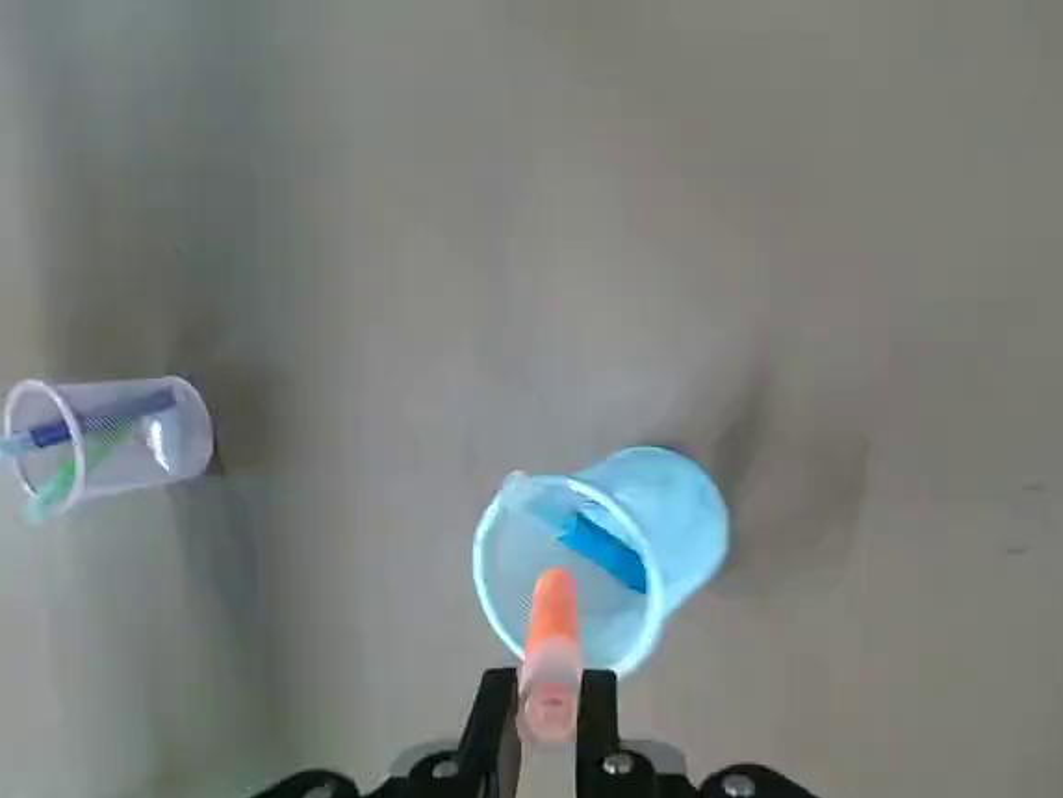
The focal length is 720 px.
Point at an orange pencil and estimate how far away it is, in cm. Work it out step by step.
Location: (548, 643)
Opposite edges: (527, 651), (580, 659)
Size in the image = sqrt((580 - 527)**2 + (659 - 651)**2) = 54 px
True size ~ 1.3 cm
Depth = focal length * true size / size in the image = 720 * 1.3 / 54 = 17.3 cm
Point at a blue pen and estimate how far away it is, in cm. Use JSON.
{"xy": [596, 542], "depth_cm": 32.1}
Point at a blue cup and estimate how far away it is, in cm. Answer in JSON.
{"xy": [639, 511], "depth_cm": 29.4}
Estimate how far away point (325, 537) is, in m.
0.496
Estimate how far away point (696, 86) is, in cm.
33.3
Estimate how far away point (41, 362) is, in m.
0.620
